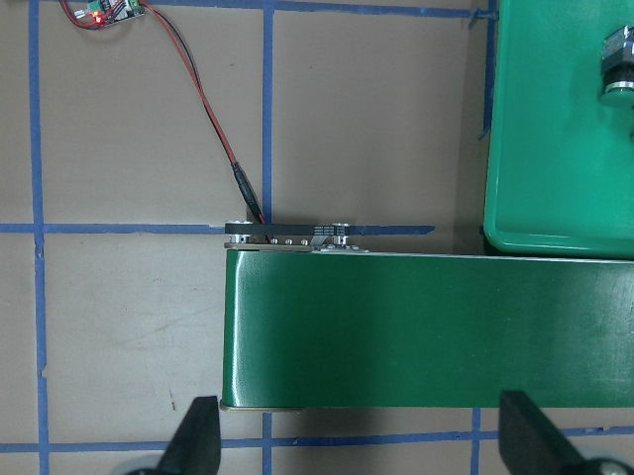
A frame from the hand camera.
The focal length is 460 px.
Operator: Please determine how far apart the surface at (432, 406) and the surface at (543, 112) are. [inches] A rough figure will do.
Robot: 13 in.
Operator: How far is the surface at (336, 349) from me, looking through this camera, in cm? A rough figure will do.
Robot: 44 cm.
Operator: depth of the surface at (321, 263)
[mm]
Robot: 432 mm.
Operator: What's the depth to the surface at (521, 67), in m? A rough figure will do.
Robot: 0.51 m.
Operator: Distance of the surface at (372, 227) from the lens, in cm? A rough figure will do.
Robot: 51 cm.
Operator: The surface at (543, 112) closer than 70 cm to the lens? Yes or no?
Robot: Yes.
